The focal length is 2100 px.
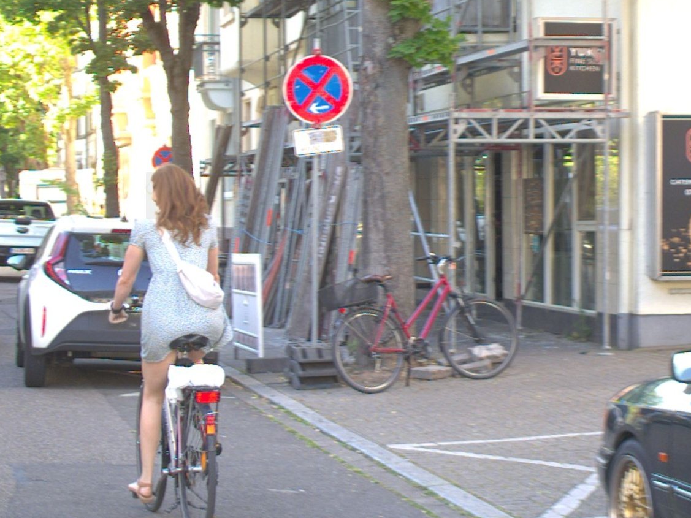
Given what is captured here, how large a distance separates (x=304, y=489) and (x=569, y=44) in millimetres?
8885

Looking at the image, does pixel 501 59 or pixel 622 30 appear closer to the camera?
pixel 622 30

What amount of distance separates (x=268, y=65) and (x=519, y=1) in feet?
56.5

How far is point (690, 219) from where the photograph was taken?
20.1 meters

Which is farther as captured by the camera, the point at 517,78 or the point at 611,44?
the point at 517,78

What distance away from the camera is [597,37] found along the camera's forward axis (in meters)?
20.5

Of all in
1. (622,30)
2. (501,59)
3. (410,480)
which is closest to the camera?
(410,480)

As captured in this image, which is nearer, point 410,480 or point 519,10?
point 410,480

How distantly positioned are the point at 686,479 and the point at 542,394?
8.88 metres

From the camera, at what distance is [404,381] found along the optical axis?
57.5 ft

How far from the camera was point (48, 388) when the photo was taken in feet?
60.2

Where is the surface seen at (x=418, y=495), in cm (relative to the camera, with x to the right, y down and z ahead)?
(41, 132, 1184)

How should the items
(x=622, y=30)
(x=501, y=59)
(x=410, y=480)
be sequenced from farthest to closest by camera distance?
1. (x=501, y=59)
2. (x=622, y=30)
3. (x=410, y=480)

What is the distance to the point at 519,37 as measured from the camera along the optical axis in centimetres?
2443

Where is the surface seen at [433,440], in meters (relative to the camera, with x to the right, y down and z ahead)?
(0.61, 1.24, 14.47)

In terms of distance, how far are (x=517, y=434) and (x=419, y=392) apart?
125 inches

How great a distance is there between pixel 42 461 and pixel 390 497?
7.87 feet

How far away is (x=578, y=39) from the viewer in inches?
803

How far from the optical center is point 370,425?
50.8ft

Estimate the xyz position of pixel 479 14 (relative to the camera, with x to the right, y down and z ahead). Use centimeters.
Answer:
(145, -262, 2261)

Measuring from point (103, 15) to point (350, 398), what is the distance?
3591 centimetres

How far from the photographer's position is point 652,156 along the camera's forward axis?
20414 millimetres

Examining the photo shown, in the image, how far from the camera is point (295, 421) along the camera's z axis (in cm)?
1606
